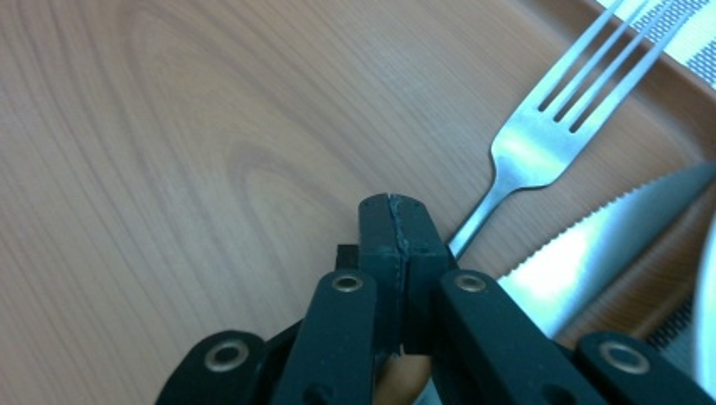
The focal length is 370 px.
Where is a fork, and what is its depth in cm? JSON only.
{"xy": [546, 134], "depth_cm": 11.9}
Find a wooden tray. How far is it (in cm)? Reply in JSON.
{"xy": [210, 120], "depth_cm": 13.1}
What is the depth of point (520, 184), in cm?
11.4
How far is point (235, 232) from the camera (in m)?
0.12
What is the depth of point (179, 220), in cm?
12.1
